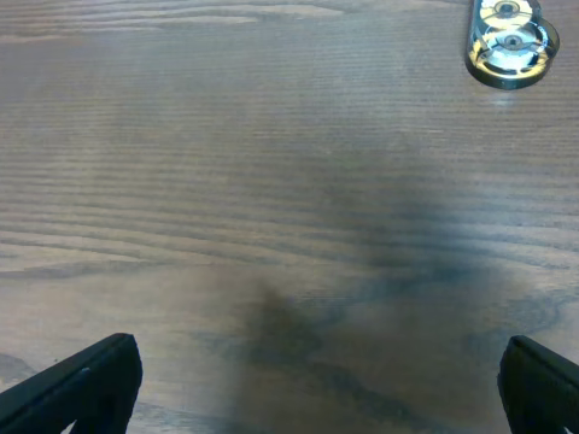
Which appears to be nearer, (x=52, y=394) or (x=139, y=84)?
(x=52, y=394)

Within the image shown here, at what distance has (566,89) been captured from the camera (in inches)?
7.91

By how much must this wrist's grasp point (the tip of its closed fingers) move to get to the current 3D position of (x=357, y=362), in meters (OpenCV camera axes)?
(0.023, 0.027, 0.068)

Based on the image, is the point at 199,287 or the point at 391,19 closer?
the point at 199,287

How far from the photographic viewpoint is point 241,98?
24.5 cm

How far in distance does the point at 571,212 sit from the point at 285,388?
0.498 feet

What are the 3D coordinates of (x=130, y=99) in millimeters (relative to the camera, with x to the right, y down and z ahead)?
(-104, -77, 265)

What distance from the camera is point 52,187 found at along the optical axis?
0.24 metres

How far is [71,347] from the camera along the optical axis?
0.634 ft

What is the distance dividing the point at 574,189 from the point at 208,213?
18.2cm

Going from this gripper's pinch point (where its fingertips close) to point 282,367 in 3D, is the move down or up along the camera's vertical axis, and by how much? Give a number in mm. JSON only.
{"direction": "down", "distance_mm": 31}

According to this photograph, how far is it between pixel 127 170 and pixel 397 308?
17.1 cm

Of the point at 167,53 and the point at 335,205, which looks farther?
the point at 167,53

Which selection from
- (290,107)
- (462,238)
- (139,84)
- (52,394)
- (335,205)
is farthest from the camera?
(139,84)

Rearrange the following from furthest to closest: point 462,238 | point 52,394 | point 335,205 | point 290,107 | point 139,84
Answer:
point 139,84 → point 290,107 → point 335,205 → point 462,238 → point 52,394

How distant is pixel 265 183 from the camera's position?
213mm

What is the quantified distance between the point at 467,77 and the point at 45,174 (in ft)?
0.85

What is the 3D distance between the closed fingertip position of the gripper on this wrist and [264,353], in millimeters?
84

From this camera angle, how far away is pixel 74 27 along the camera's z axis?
1.033 ft

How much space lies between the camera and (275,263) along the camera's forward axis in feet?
0.63

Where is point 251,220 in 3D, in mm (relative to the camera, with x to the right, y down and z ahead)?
(-19, 2, 205)

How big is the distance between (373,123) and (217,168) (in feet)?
0.30

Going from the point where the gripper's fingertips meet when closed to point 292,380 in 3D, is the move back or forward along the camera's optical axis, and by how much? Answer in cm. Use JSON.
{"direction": "forward", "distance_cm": 7.1}

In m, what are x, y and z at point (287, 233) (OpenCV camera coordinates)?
(-0.001, 0.008, 0.197)

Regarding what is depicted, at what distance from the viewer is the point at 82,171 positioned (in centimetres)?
24.4

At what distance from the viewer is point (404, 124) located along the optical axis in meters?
0.21
